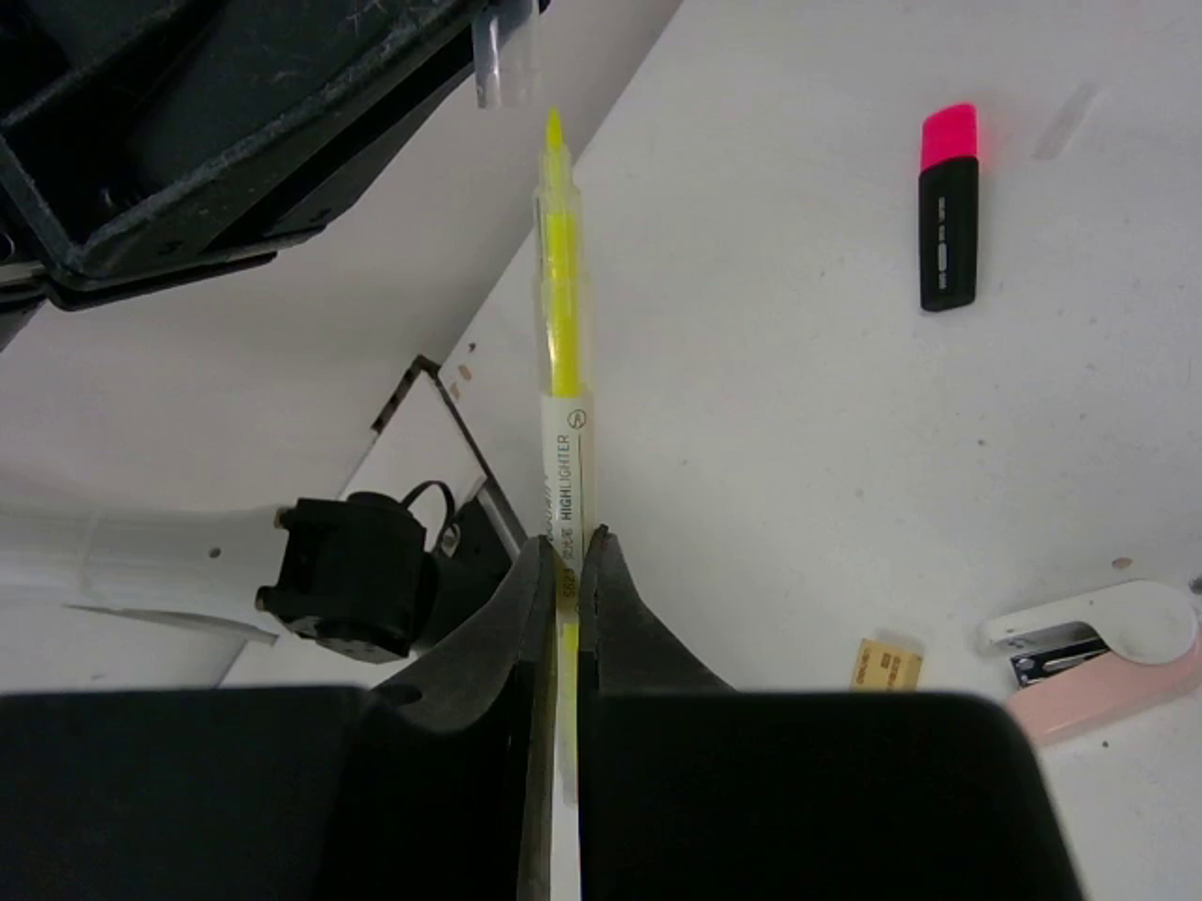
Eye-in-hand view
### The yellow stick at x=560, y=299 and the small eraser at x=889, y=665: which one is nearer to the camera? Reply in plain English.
Comparing the yellow stick at x=560, y=299 and the small eraser at x=889, y=665, the smaller distance from the camera belongs to the yellow stick.

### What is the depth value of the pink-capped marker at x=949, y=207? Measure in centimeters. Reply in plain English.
The pink-capped marker at x=949, y=207 is at a depth of 34 centimeters.

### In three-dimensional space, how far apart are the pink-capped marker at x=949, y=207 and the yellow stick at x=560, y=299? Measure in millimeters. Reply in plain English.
From the pink-capped marker at x=949, y=207 to the yellow stick at x=560, y=299 it is 284 millimeters.

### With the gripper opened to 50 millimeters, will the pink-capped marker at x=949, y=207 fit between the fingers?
yes

